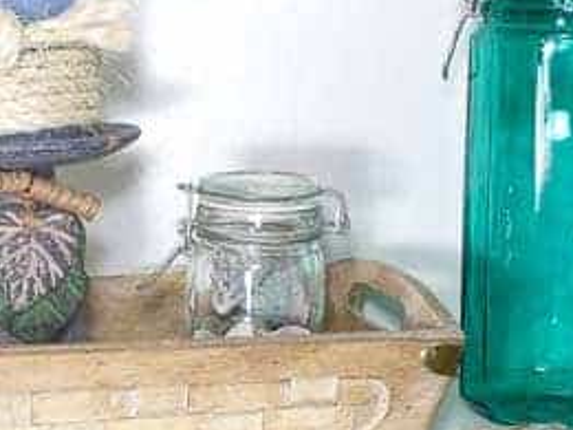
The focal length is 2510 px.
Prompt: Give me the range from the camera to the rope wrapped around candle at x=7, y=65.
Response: Approx. 3.8 feet.

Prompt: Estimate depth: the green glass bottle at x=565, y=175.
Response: Approx. 4.2 feet.

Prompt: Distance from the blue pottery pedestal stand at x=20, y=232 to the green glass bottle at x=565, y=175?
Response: Approx. 0.9 feet.

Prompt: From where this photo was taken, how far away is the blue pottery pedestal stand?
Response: Approx. 3.9 feet.

